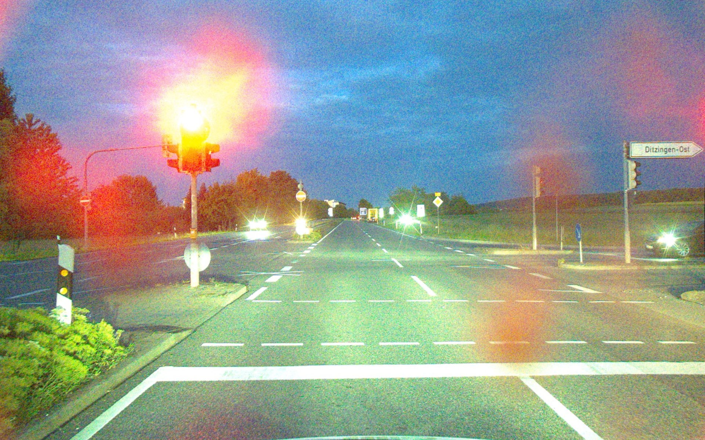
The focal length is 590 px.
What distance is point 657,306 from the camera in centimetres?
1067

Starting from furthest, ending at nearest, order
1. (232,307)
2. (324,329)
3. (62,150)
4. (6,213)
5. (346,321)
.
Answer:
(62,150) > (6,213) > (232,307) > (346,321) > (324,329)

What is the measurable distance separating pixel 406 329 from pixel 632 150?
13.7m

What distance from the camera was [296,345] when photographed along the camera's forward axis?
7298 mm

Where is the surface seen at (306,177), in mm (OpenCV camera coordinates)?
(-3177, -2285, 36249)

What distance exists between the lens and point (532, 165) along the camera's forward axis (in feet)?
88.8

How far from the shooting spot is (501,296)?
1178 centimetres

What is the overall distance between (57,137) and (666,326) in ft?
134

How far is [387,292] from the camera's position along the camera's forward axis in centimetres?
1222

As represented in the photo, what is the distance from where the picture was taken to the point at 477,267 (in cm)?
1891

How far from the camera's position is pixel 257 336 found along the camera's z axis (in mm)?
7655

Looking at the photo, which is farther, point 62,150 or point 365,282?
point 62,150

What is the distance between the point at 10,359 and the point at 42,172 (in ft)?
124

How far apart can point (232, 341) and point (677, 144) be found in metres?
17.0

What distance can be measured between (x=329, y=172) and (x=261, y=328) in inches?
1112

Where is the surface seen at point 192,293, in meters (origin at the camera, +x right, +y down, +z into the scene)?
(-3.10, 1.38, 11.07)

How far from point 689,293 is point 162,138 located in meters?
31.7

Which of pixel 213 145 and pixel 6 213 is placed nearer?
pixel 213 145

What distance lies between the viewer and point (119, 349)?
590cm

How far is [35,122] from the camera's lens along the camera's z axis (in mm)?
38892

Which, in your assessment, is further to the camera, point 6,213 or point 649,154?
point 6,213

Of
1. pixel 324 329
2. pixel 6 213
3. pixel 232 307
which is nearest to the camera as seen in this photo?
pixel 324 329

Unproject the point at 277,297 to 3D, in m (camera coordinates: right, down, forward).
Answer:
(-1.56, 1.49, 11.38)
